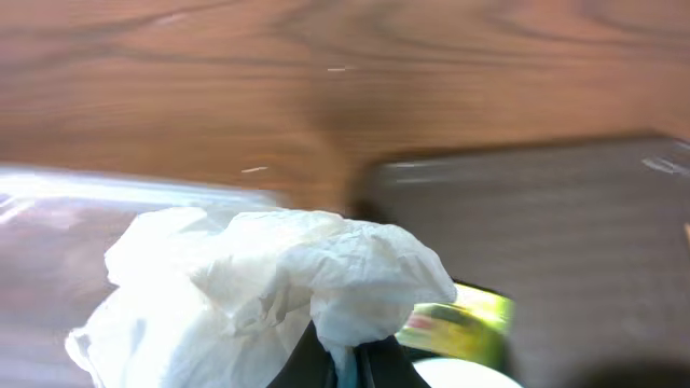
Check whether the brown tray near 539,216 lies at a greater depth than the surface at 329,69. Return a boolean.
false
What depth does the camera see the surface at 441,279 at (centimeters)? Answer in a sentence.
Relative to the camera, the surface at 441,279 sits at a depth of 10.3 centimeters.
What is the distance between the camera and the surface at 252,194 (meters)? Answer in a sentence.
The range from the camera to the surface at 252,194 is 0.310 meters.
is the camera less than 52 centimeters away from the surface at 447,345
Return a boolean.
true
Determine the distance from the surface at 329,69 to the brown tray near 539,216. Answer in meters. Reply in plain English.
Straight-line distance, the surface at 329,69 to the brown tray near 539,216: 0.225 meters.
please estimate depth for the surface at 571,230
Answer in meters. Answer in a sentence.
Relative to the camera, the surface at 571,230 sits at a depth of 0.281 meters.
